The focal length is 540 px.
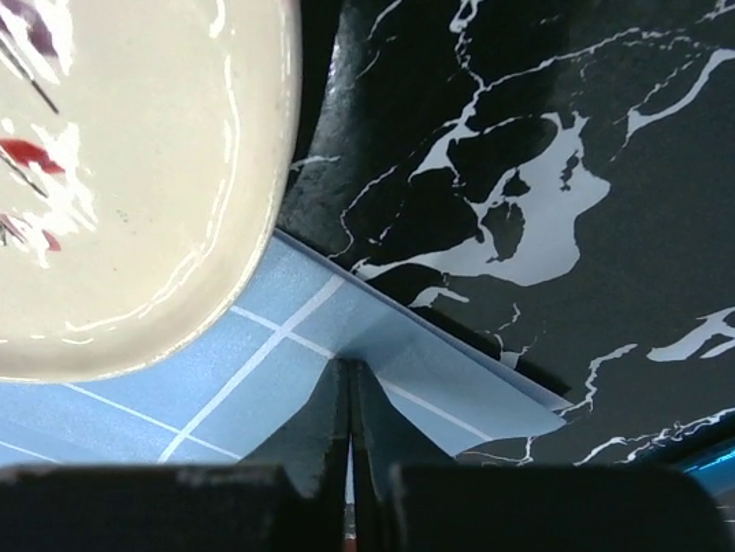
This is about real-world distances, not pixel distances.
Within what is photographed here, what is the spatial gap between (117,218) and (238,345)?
5.2cm

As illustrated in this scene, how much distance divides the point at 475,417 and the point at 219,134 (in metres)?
0.109

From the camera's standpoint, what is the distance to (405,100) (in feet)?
0.301

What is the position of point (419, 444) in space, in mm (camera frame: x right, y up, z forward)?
(8, -27, 86)

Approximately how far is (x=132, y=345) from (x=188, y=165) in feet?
0.185

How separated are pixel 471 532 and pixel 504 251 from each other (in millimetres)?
86

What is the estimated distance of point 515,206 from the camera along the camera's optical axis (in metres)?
0.104

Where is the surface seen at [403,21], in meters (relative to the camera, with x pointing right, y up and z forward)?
(0.005, 0.039, 0.083)

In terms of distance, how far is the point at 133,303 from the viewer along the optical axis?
125mm

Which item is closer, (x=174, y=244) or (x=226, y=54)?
(x=226, y=54)

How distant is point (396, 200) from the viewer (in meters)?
0.106

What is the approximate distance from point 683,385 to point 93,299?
5.81 inches

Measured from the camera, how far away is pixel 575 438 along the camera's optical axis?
6.24 inches

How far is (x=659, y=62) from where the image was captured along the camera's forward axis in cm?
8.2

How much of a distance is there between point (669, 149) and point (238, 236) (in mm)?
77

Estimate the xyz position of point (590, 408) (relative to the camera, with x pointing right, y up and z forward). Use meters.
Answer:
(0.062, -0.037, 0.147)

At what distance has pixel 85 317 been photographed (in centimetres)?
13.2

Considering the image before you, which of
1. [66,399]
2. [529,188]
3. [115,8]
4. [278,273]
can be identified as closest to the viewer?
[115,8]

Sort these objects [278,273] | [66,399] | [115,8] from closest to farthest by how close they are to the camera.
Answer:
[115,8]
[278,273]
[66,399]

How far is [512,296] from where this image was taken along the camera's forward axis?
121 millimetres

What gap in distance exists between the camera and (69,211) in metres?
0.109

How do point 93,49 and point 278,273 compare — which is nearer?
point 93,49

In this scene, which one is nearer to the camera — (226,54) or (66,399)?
(226,54)
